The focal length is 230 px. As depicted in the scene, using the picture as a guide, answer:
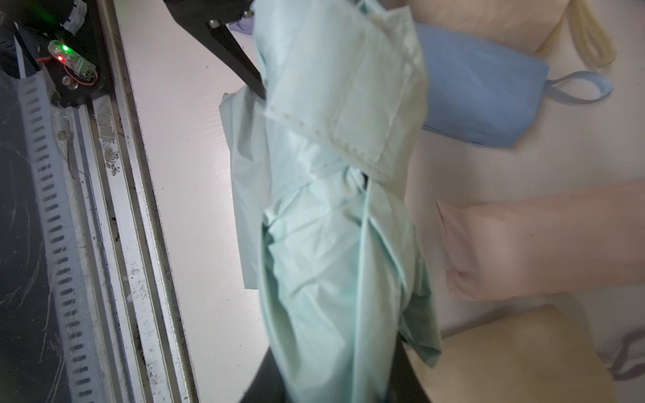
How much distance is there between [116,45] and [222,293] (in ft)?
0.964

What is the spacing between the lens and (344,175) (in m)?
0.059

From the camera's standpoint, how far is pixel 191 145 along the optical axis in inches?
9.54

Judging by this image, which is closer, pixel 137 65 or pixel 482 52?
pixel 482 52

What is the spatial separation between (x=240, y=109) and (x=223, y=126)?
0.028 metres

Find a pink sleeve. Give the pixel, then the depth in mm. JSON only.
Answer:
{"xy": [541, 243], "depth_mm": 163}

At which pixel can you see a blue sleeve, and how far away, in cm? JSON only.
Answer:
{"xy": [481, 94], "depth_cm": 18.2}

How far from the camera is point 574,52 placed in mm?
208

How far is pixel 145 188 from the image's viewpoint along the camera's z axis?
0.245 meters

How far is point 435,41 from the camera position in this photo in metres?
0.182

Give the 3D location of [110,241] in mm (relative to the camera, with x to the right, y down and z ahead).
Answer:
(-236, 44, 245)

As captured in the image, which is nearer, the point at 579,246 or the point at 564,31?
the point at 579,246

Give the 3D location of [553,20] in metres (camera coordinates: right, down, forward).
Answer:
(0.178, -0.131, 0.178)

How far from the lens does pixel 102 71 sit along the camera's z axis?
9.92 inches

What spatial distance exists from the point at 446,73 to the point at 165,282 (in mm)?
324

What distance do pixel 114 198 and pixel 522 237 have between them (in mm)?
385

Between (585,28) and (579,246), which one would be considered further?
(585,28)

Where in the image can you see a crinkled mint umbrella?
(332,243)

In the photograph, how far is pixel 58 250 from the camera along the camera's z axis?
0.814 feet

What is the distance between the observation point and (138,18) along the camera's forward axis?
0.259m
